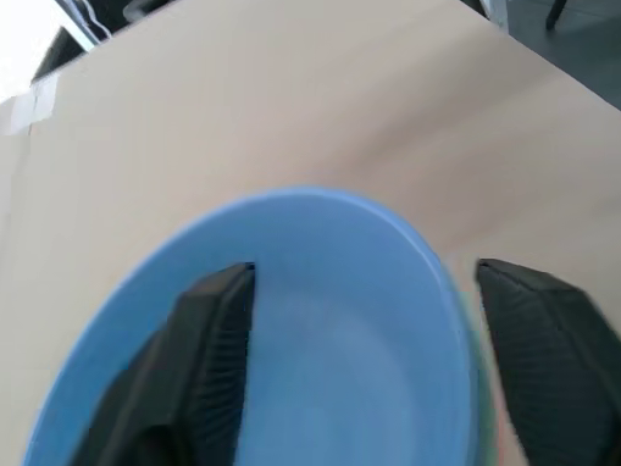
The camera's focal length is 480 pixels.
The distance from the camera to the spot at pixel 585,184 is 0.21 meters.
The distance from the spot at pixel 613,359 to the spot at pixel 585,184 is 0.17 meters.
As far as I can tell, the spot at pixel 613,359 is 0.06 meters from the camera.
In camera coordinates, the spot at pixel 372,22 has a depth of 0.37 meters.
The spot at pixel 542,292 sits 0.08 meters from the camera.
The difference in camera distance, the spot at pixel 439,133 minus the spot at pixel 250,273, is 0.17 meters.
In camera coordinates, the spot at pixel 226,272 has a depth of 0.09 meters.
As the crow flies, the spot at pixel 250,273 to the spot at pixel 542,292 is 0.05 meters.
